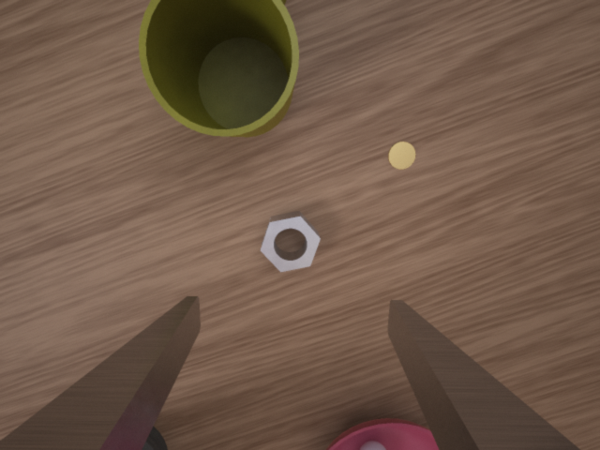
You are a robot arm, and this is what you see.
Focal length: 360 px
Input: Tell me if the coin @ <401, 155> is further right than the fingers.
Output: yes
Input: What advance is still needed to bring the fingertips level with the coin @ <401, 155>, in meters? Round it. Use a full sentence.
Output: The forward offset of the coin @ <401, 155> from the gripper's fingertips along the gripper's axis is 0.16 meters.
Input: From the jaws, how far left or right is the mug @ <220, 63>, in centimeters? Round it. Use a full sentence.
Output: The lateral offset of the mug @ <220, 63> from the gripper fingertips is 5 centimeters left.
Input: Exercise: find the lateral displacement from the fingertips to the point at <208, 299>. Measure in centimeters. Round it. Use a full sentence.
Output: I need to move sideways to line up with the point at <208, 299>, and the move is 7 centimeters left.
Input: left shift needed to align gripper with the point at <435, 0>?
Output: no
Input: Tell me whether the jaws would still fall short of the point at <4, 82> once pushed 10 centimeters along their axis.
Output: yes
